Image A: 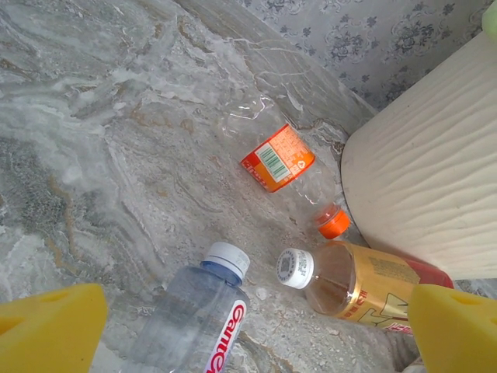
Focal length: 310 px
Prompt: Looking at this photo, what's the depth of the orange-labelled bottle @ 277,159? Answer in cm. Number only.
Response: 26.1

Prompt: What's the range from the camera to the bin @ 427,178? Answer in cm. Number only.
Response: 26.6

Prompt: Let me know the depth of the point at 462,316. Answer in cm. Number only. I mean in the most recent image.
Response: 7.0

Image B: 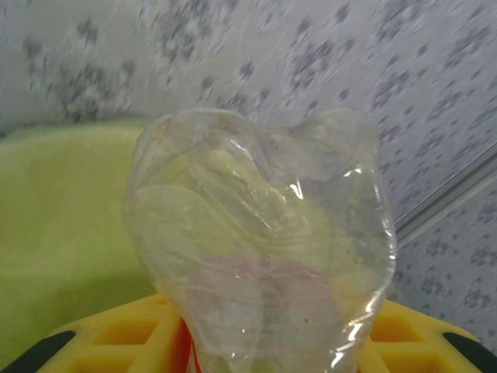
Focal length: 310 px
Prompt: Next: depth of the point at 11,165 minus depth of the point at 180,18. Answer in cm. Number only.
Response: -5.1

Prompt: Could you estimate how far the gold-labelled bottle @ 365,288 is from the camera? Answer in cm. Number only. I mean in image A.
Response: 23.7

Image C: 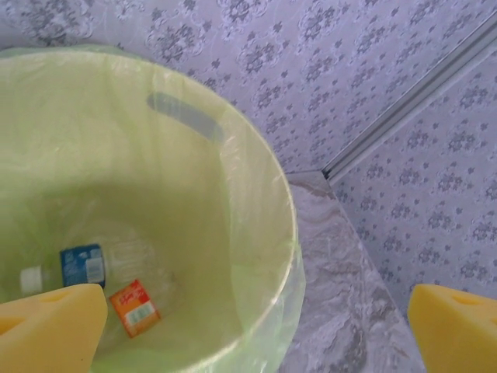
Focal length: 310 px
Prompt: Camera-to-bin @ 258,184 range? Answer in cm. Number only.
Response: 30.5

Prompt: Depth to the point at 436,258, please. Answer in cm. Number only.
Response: 67.4

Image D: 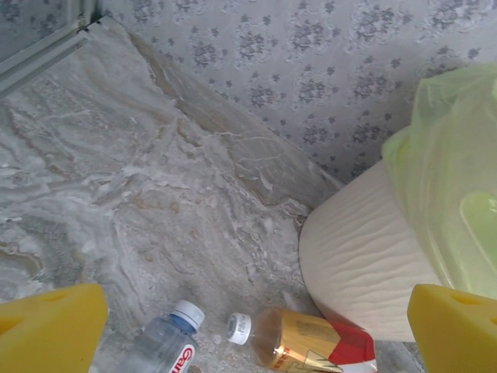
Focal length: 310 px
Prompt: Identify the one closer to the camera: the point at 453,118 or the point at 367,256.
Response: point at 453,118

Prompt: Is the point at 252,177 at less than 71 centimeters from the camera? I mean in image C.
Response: Yes.

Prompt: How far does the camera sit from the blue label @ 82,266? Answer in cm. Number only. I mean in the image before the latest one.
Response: 37.7

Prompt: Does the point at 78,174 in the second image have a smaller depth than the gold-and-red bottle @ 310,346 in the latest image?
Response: Yes.

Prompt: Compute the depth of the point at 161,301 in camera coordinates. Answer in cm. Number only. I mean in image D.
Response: 33.9

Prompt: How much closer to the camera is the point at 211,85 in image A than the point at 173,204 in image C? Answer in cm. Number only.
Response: 8.0

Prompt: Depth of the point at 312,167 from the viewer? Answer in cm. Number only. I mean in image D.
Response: 55.6

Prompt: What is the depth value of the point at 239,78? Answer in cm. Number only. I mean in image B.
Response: 25.4

